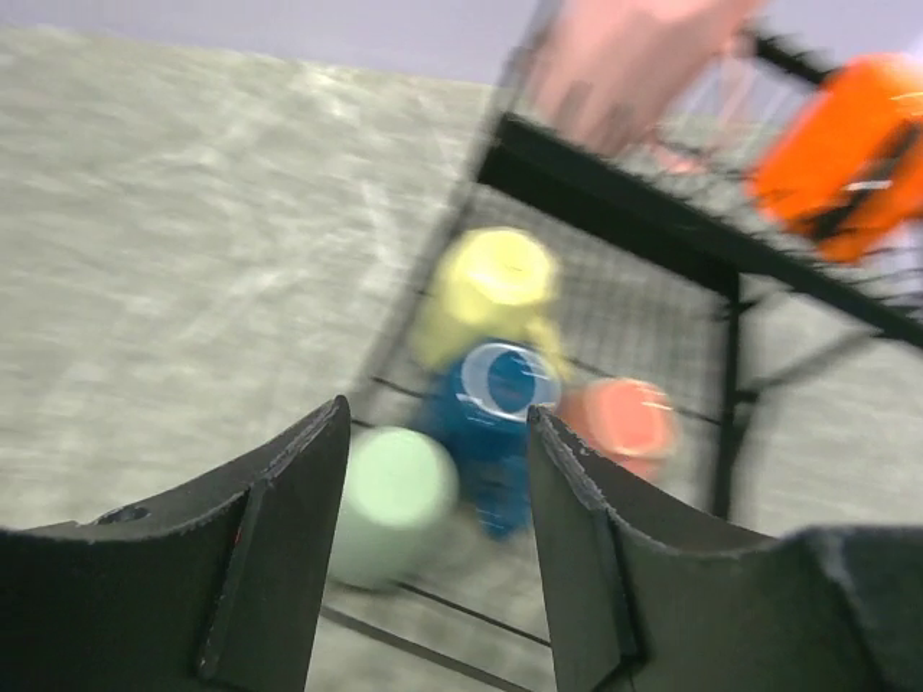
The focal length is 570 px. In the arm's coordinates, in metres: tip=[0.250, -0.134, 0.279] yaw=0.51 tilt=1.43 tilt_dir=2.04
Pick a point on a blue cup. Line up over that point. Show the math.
Blue cup: pixel (476, 410)
Going straight down, the gripper lands at: (361, 537)
Gap right in the picture: about 0.053 m
Gap up in the picture: about 0.068 m
Picture right, in the arm's axes = (cos(yaw), sin(yaw)) = (cos(0.51), sin(0.51)) = (0.873, 0.488)
Picture up, in the arm's axes = (-sin(yaw), cos(yaw)) = (-0.488, 0.873)
Move = gap right * picture right + gap up * picture up = 0.053 * (0.873, 0.488) + 0.068 * (-0.488, 0.873) = (0.013, 0.085) m
Goal = tip + move = (0.250, -0.134) + (0.013, 0.085) = (0.263, -0.049) m
Distance to move = sqrt(0.013^2 + 0.085^2) = 0.086 m
Lined up before the move (within 0.02 m)? 0.086 >= 0.02, so no
